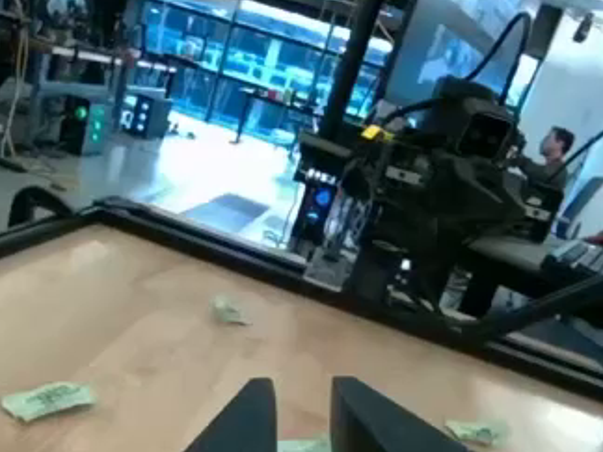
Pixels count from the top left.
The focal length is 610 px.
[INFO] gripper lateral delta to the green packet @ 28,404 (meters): left 0.15
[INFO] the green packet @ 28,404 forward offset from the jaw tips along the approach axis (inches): 10
